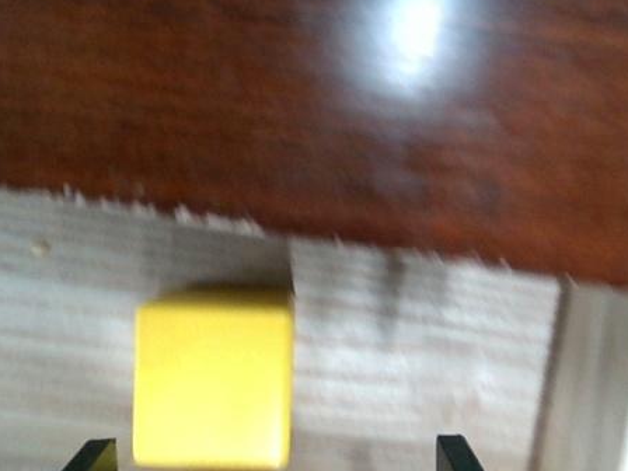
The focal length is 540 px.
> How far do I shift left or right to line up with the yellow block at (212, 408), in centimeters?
2.1 centimeters left, roughly.
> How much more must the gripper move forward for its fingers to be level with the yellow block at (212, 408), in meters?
Around 0.007 meters to go.
